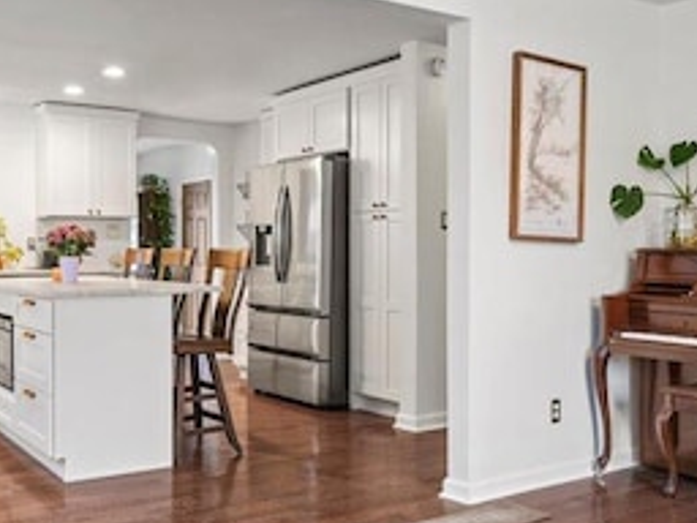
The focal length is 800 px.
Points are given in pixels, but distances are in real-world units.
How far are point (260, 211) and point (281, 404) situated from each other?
4.85ft

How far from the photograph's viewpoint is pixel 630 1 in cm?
433

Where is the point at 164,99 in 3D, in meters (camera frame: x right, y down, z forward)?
(-1.59, -1.38, 6.64)

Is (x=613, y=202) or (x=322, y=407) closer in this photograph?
(x=613, y=202)

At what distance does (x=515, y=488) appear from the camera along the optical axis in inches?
151

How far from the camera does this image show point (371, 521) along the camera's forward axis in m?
3.34

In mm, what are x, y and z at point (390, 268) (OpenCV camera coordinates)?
(252, 45, 5429)

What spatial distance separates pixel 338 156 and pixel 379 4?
249 centimetres

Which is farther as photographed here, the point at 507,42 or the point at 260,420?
the point at 260,420

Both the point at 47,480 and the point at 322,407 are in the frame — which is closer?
the point at 47,480

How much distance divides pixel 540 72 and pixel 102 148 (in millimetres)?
4285

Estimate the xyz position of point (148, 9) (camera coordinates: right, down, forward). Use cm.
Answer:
(-108, -134, 412)

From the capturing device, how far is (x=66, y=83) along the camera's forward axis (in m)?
5.84

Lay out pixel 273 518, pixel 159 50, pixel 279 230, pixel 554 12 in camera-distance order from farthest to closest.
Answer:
pixel 279 230 > pixel 159 50 > pixel 554 12 > pixel 273 518

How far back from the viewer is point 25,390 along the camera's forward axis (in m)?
4.02

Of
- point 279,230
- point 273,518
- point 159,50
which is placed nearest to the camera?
point 273,518

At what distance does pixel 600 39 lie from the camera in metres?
4.19

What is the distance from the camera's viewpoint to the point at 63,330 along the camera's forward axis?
3681 mm

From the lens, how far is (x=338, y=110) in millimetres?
5886

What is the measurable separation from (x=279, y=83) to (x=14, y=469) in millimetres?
3507

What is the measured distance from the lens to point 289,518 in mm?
3315

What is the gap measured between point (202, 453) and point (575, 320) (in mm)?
2058

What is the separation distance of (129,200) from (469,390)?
436 centimetres
